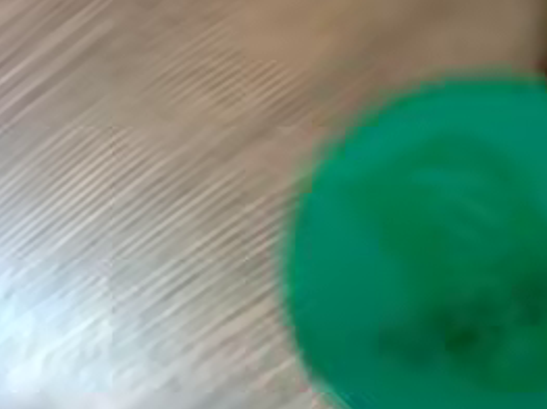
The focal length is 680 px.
camera distance pixel (44,100) minus pixel (471,212) - 107mm
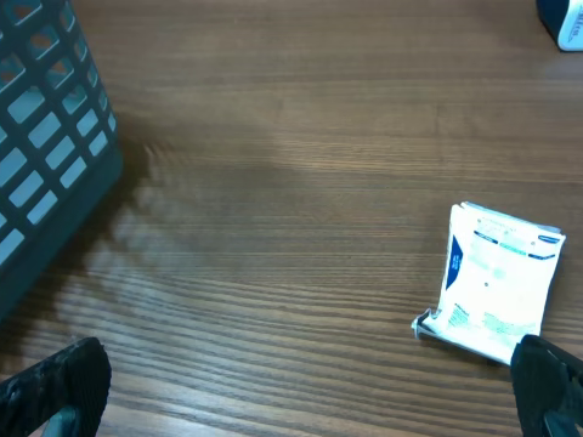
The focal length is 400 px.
camera distance pixel (335,131) minus pixel (430,248) - 86mm
